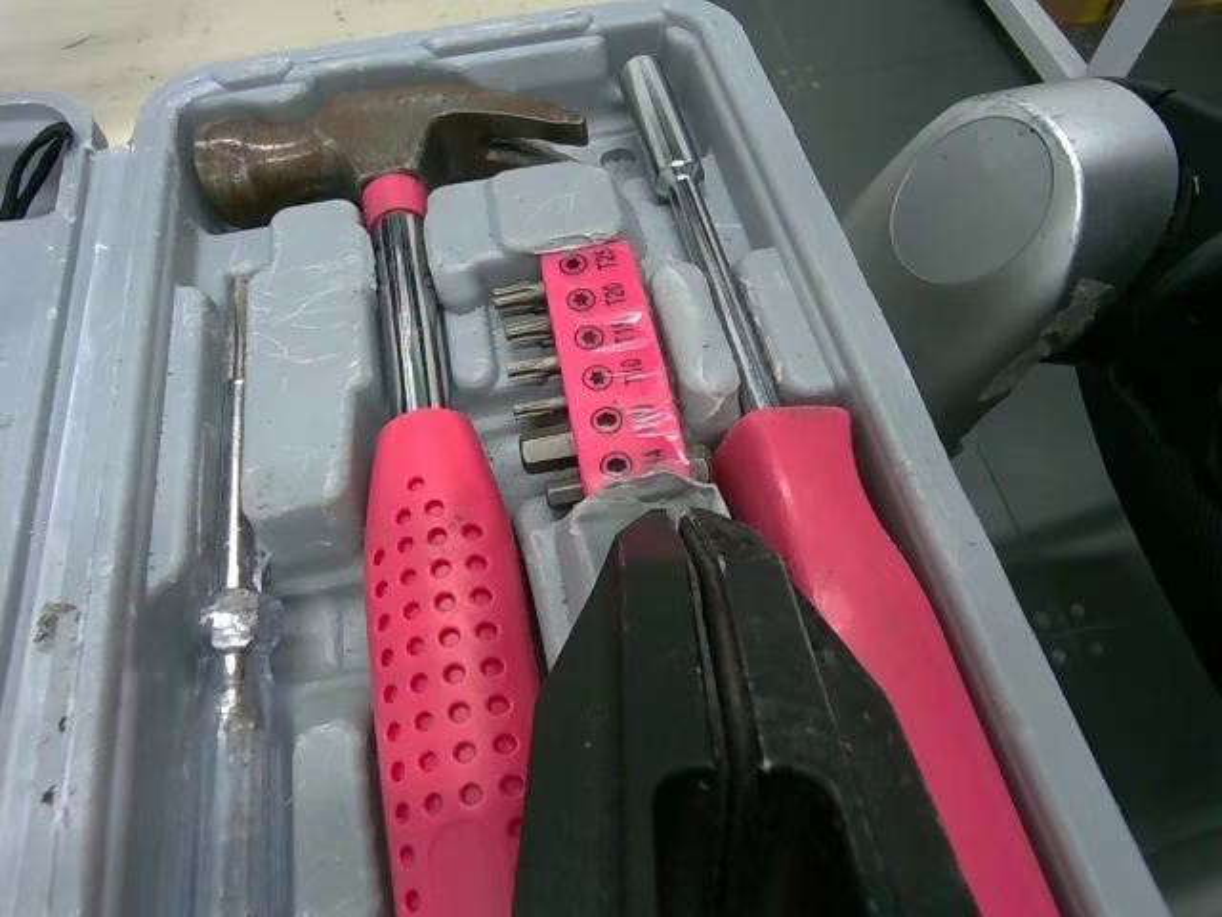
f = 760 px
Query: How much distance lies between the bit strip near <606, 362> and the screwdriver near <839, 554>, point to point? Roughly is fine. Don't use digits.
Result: four centimetres
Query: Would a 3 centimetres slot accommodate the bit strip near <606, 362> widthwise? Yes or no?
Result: yes
